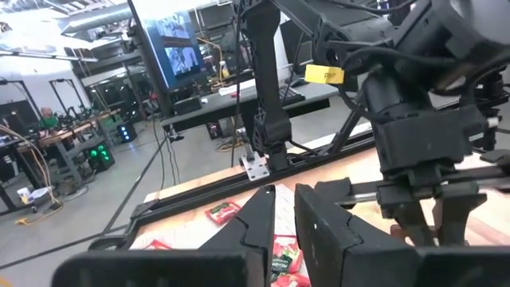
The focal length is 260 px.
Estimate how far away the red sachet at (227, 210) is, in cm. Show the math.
Physical size ≈ 6.3 cm
Opposite edges: (211, 219), (238, 205)
Size in the image = √((238 − 211)² + (219 − 205)²) = 30 px
Distance from the camera = focal length × physical size / size in the image = 260 × 6.3 / 30 = 54.6 cm
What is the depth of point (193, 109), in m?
1.122
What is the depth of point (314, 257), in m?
0.078
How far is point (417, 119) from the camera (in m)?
0.185
